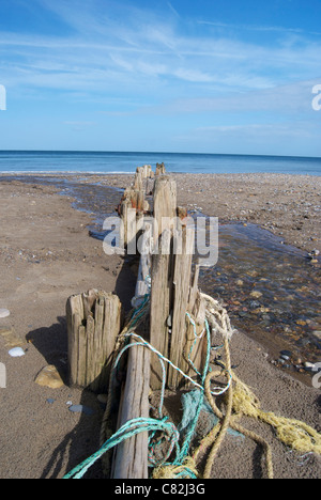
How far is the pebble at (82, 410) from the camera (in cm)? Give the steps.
Edge pixels: (68, 407), (92, 410)
Physical size ≈ 20.7 cm
Size in the image = sqrt((92 - 68)^2 + (410 - 407)^2) = 24 px
Focal length ≈ 320 px
Depth = focal length * physical size / size in the image = 320 * 20.7 / 24 = 276.0 cm
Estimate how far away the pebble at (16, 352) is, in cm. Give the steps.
Edge pixels: (8, 353), (24, 351)
Physical size ≈ 17.6 cm
Size in the image = sqrt((24 - 8)^2 + (353 - 351)^2) = 16 px
Depth = focal length * physical size / size in the image = 320 * 17.6 / 16 = 352.0 cm
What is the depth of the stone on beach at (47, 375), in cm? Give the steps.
Edge pixels: (34, 381), (63, 381)
Physical size ≈ 27.2 cm
Size in the image = 63 - 34 = 29 px
Depth = focal length * physical size / size in the image = 320 * 27.2 / 29 = 300.1 cm
